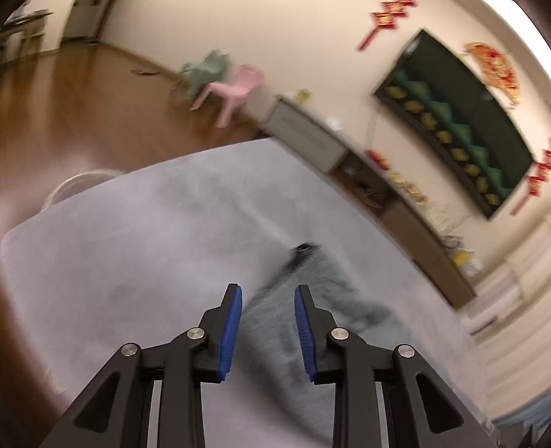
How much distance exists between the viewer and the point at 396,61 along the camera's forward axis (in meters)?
1.260

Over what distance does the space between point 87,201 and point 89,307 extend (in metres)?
0.146

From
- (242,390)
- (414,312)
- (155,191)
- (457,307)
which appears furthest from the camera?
(457,307)

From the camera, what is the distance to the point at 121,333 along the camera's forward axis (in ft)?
0.502

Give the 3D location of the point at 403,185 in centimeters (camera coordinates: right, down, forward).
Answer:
(104.2, -32.4, 162.4)

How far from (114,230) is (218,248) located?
0.135 m

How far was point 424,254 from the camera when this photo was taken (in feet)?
5.076

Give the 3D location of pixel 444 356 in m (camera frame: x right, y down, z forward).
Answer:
(0.421, 0.317, 0.371)

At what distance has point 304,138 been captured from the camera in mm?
1589

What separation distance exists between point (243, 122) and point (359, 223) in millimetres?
1796

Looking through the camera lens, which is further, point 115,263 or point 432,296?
point 432,296

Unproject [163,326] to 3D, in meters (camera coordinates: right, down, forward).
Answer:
(-0.107, 0.096, 0.181)

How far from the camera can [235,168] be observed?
0.439 meters

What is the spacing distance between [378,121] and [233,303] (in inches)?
77.01

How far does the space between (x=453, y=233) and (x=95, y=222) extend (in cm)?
239.8

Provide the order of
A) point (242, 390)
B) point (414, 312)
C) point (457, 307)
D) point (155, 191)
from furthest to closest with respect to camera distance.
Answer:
point (457, 307)
point (414, 312)
point (155, 191)
point (242, 390)

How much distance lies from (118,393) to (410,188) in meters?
2.008

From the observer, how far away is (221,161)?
0.433 m

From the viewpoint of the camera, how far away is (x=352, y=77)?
1474 millimetres

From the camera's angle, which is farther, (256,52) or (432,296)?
(256,52)

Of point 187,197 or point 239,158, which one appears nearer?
point 187,197

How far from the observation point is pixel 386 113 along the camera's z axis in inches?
60.92

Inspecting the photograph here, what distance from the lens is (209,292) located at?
235 mm
